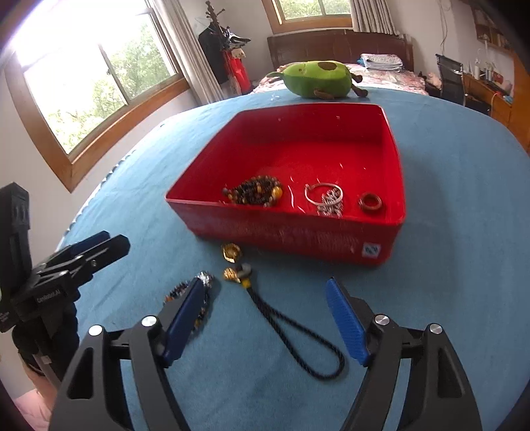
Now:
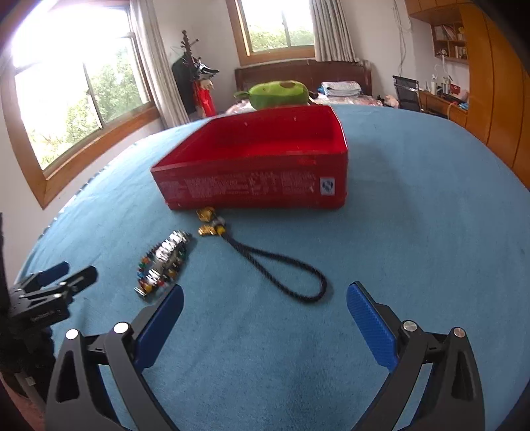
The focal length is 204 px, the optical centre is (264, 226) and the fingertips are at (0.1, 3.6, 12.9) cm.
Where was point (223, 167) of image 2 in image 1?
[249, 215]
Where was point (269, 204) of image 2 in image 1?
[302, 252]
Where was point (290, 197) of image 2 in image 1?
[326, 252]
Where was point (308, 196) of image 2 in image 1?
[347, 255]
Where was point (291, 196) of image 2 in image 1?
[328, 251]
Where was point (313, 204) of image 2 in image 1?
[352, 261]
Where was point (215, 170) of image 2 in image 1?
[240, 215]
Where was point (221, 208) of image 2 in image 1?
[248, 247]
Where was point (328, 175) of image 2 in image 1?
[373, 242]
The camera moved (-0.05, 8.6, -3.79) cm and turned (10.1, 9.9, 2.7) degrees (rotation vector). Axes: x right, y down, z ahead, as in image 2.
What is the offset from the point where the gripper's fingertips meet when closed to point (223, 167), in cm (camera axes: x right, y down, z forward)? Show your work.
In image 1: (249, 215)
Lens distortion: small
With the camera's turn undone = (249, 215) rotated by (-10.1, -9.9, -2.7) degrees = (213, 253)
Parallax in y = 253 - 167 = 86 px
Pixels from centre = 253 - 226 = 27 px
Depth = (focal length · move down - pixels from centre · move ahead) / parallax = (204 · 8.6 - 27 · (-3.79)) / 86 = (1754.4 - (-102.33)) / 86 = 1856.73 / 86 = 21.6 cm
Right of the camera ≈ -4.5 cm
Down from the camera ≈ -6.4 cm
From the fingertips = (right, down, depth) - fingertips = (-4.5, -6.4, 21.6) - (0.1, 3.6, 12.9) = (-4.6, -10.0, 8.7) cm
Is that point where the fingertips would close? no
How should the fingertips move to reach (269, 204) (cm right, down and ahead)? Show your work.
In image 1: (302, 252)
Lens distortion: small
With the camera's turn undone = (302, 252) rotated by (-10.1, -9.9, -2.7) degrees = (269, 288)
Parallax in y = 288 - 204 = 84 px
Pixels from centre = 288 - 226 = 62 px
Depth = (focal length · move down - pixels from centre · move ahead) / parallax = (204 · 8.6 - 62 · (-3.79)) / 84 = (1754.4 - (-234.98)) / 84 = 1989.38 / 84 = 23.7 cm
Right of the camera = (x - centre x) · depth / focal length = (269 - 264) · 23.7 / 204 = 0.6 cm
Down from the camera = (y - centre y) · depth / focal length = (204 - 226) · 23.7 / 204 = -2.6 cm
From the fingertips = (right, down, depth) - fingertips = (0.6, -2.6, 23.7) - (0.1, 3.6, 12.9) = (0.5, -6.2, 10.8) cm
Is that point where the fingertips would close? no
